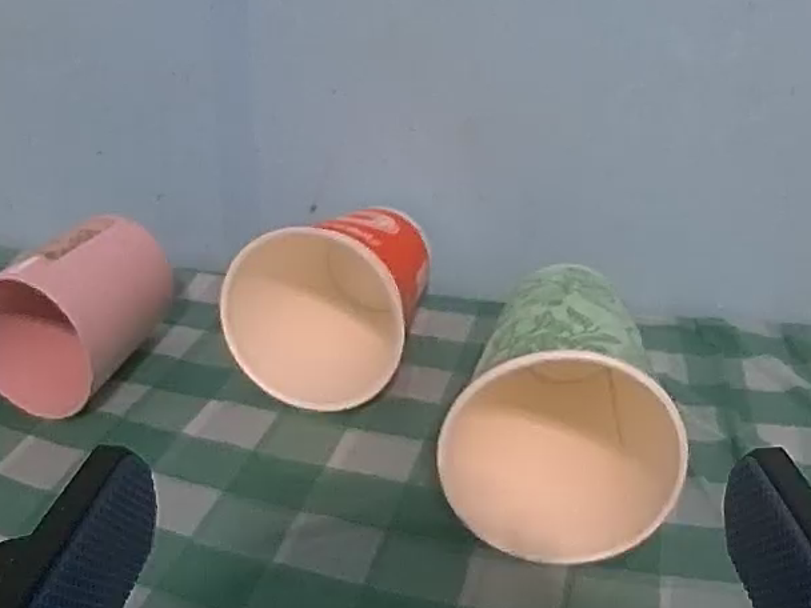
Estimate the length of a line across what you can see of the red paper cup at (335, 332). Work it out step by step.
Real size ~ 8.6 cm
Edges: (310, 226), (353, 406)
Size in the image = sqrt((353 - 310)**2 + (406 - 226)**2) = 185 px
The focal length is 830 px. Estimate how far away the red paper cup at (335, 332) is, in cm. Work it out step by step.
Distance from the camera = focal length * real size / size in the image = 830 * 8.6 / 185 = 38.6 cm
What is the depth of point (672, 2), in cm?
39.9
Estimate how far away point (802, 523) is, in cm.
9.0
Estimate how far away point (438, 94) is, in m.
0.440
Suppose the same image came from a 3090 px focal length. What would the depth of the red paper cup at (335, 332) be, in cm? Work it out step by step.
Distance from the camera = focal length * real size / size in the image = 3090 * 8.6 / 185 = 143.6 cm
